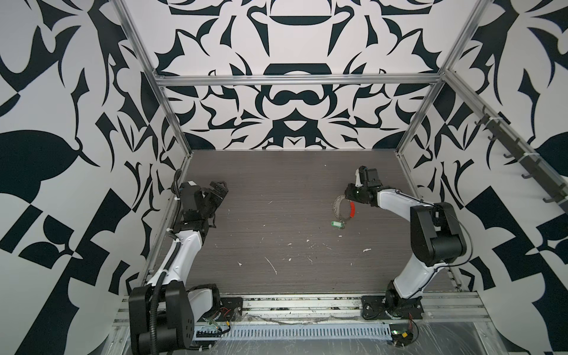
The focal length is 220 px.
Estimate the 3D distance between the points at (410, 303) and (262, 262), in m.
0.497
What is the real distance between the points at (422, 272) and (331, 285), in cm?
35.0
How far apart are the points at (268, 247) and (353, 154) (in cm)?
70.0
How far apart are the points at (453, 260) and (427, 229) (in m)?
0.094
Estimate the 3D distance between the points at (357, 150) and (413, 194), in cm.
36.2
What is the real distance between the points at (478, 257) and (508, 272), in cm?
9.9
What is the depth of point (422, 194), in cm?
110.1
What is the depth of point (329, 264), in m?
0.853
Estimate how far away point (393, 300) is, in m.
0.666
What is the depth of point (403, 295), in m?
0.634
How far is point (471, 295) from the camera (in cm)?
79.5
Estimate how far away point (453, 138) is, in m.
0.892
